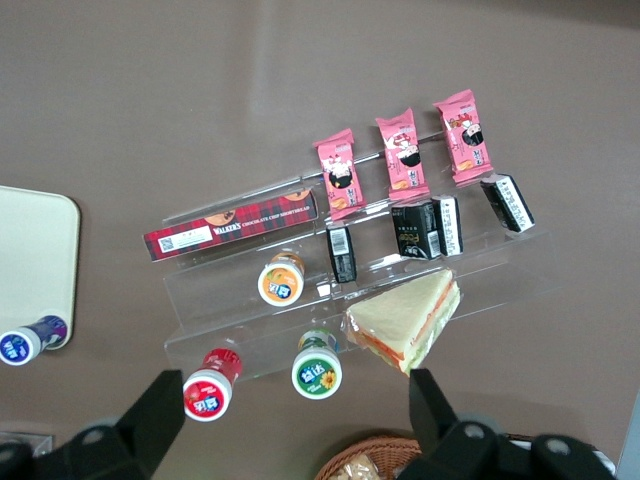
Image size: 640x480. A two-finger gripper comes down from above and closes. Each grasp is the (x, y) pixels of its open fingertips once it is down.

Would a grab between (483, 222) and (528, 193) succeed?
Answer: Yes

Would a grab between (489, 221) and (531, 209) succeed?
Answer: Yes

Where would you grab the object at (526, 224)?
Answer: [[481, 220], [528, 188]]

